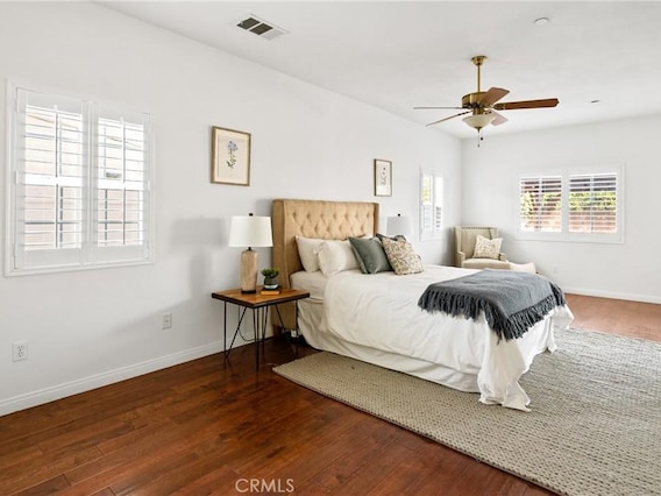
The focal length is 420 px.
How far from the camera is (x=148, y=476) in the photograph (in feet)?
6.50

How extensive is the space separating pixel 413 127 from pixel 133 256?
14.8 ft

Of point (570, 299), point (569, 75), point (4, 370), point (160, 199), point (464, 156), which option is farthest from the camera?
point (464, 156)

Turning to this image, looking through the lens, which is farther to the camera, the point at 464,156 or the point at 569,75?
the point at 464,156

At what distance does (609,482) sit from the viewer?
6.17ft

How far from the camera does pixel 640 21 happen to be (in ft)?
9.86

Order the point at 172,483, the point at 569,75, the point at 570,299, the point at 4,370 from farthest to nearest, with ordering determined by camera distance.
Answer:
the point at 570,299 → the point at 569,75 → the point at 4,370 → the point at 172,483

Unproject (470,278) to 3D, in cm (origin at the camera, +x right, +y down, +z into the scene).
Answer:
(116, 25, 340)

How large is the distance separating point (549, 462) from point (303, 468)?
1224 mm

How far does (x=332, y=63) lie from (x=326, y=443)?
3251 mm

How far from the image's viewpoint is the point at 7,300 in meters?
2.61

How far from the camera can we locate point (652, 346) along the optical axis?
3870 millimetres

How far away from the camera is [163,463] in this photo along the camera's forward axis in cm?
208

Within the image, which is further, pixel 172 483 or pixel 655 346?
pixel 655 346

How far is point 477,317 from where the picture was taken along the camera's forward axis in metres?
2.76

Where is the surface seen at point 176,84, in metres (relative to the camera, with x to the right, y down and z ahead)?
(-1.25, -1.33, 3.40)

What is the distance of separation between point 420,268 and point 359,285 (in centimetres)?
83

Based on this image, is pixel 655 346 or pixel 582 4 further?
pixel 655 346

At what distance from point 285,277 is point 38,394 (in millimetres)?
2092

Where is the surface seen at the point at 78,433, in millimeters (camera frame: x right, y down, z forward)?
(-1423, 1049, 2383)

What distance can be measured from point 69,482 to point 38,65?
2.45m

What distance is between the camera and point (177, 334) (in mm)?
3493

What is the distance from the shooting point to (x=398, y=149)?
5.95 meters
